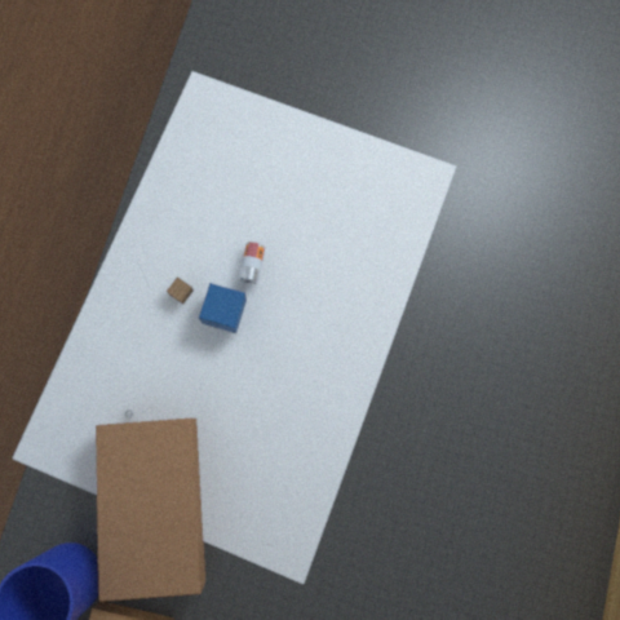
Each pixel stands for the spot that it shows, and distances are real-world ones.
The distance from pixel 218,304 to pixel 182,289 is 59 mm.
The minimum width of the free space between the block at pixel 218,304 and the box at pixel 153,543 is 118 mm.
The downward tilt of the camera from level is 78 degrees.
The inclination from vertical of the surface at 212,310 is 90 degrees.
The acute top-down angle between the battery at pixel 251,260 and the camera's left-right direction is 79 degrees.
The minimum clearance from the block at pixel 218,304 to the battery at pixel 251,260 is 21 mm.
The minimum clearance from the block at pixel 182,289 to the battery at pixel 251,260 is 60 mm.
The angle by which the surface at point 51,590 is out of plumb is 90 degrees.
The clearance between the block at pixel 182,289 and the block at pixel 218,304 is 24 mm.
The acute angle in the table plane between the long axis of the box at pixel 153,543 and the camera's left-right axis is 85 degrees.
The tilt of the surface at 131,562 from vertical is 90 degrees.
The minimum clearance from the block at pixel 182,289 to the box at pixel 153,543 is 148 mm.
